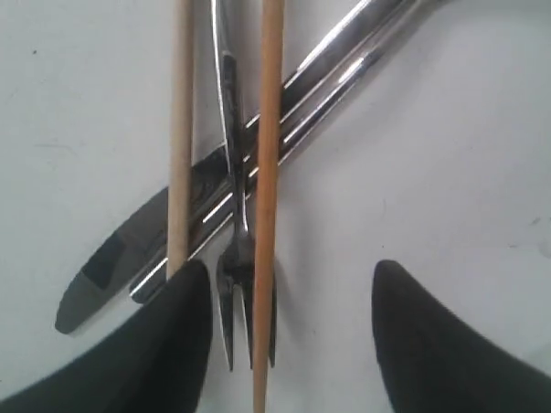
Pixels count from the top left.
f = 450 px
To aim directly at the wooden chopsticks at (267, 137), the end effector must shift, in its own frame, up.
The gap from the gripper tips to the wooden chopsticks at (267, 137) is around 6.6 cm.
